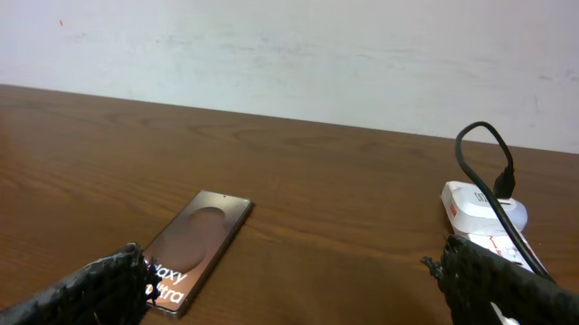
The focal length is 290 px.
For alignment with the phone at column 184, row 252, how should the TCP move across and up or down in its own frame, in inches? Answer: Move the gripper 4.2 in to the left and 5.6 in down.
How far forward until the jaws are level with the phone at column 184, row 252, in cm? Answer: Still 16.4 cm.
